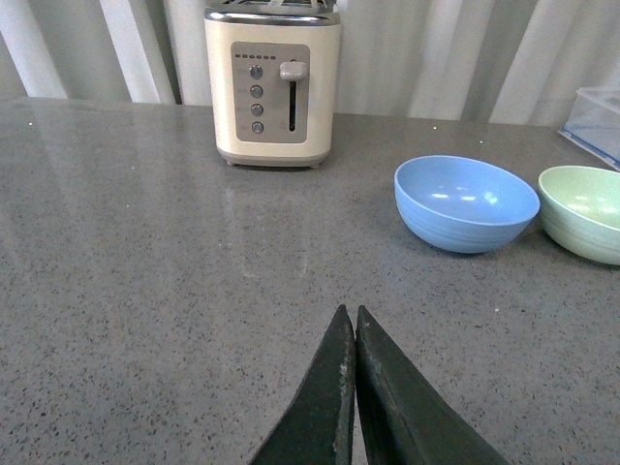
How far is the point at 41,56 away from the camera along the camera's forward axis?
0.66m

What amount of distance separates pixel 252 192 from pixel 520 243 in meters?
0.30

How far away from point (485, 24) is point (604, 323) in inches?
20.46

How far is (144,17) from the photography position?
0.62 metres

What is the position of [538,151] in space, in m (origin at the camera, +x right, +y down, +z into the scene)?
(0.363, -0.138, 0.609)

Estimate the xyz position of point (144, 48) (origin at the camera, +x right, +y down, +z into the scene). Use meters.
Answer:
(-0.277, -0.318, 0.643)

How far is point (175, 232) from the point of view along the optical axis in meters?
0.38

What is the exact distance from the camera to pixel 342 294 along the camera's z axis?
0.32 meters

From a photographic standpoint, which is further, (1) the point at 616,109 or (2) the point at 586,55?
(2) the point at 586,55

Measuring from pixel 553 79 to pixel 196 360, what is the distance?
760 mm

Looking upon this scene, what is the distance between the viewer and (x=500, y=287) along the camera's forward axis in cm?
33.7

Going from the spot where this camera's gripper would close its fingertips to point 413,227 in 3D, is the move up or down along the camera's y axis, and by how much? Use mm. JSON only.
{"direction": "up", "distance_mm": 32}

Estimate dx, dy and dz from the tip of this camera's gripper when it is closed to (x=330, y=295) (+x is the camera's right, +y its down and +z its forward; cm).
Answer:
(0.8, 2.6, 21.8)

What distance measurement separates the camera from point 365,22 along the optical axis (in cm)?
61.9

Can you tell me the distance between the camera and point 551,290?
0.34m

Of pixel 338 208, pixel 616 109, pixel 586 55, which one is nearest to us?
pixel 338 208

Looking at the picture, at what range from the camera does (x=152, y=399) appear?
23.7 centimetres

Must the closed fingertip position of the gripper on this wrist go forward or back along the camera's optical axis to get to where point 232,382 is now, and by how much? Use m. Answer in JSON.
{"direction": "forward", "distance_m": 0.148}

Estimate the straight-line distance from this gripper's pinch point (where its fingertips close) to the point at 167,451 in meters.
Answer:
0.17

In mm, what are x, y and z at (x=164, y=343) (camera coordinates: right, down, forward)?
(-103, 74, 272)

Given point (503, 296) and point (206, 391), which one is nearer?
point (206, 391)

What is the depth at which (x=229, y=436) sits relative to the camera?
0.726ft

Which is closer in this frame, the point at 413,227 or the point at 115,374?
the point at 115,374

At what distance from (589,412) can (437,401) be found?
0.25 m

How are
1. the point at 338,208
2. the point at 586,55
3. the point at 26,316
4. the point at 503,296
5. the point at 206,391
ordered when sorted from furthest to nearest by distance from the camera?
1. the point at 586,55
2. the point at 338,208
3. the point at 503,296
4. the point at 26,316
5. the point at 206,391

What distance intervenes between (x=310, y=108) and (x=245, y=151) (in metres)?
0.10
